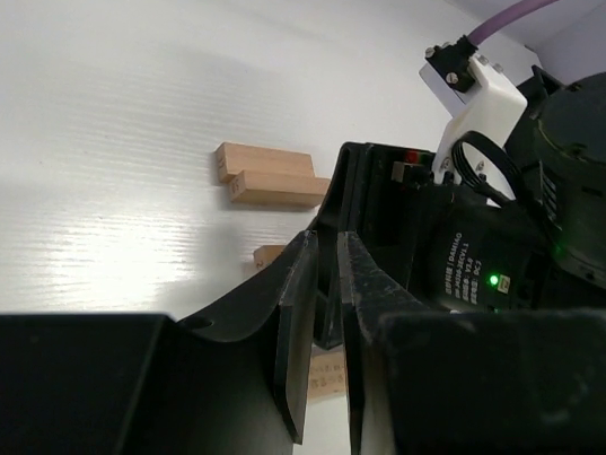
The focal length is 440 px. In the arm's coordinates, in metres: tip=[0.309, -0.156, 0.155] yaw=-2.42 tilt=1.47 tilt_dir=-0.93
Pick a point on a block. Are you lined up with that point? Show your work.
Block: pixel (235, 158)
Going straight down, the gripper lands at: (173, 329)
Gap right in the image ≈ 0.015 m
Gap up in the image ≈ 0.115 m
Image right, in the arm's axes = (cos(yaw), sin(yaw)) = (cos(-2.42), sin(-2.42)) = (-0.751, -0.661)
Image up, in the arm's axes = (-sin(yaw), cos(yaw)) = (0.661, -0.751)
Move = gap right × image right + gap up × image up = 0.015 × (-0.751, -0.661) + 0.115 × (0.661, -0.751) = (0.065, -0.096) m
Target = tip + move = (0.309, -0.156) + (0.065, -0.096) = (0.374, -0.252) m
Length of the move = √(0.065² + (-0.096)²) = 0.116 m
Lined up (within 0.02 m)? 0.116 ≥ 0.02, so no
